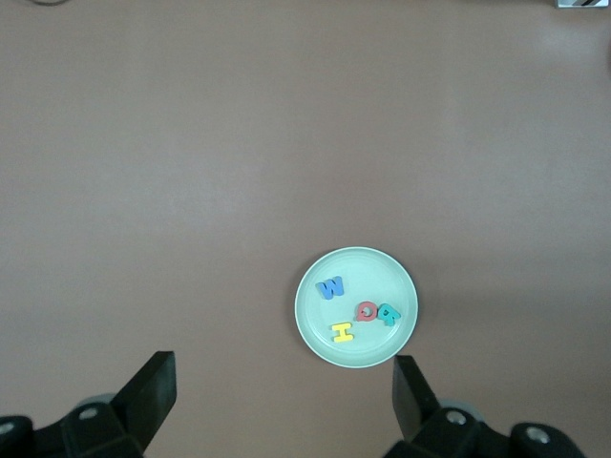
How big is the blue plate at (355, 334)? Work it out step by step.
True span ≈ 19.7 cm
Edge pixels: (295, 307), (416, 307)
Apparent span = 416 - 295 = 121 px
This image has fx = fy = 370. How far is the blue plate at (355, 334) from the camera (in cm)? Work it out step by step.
Distance = focal length · true span / apparent span = 370 · 19.7 / 121 = 60.2 cm
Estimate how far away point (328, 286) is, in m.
0.616
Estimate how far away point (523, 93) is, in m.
0.610
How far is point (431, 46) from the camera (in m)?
0.608
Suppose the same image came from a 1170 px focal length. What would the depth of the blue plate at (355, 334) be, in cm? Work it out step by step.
Distance = focal length · true span / apparent span = 1170 · 19.7 / 121 = 190.5 cm
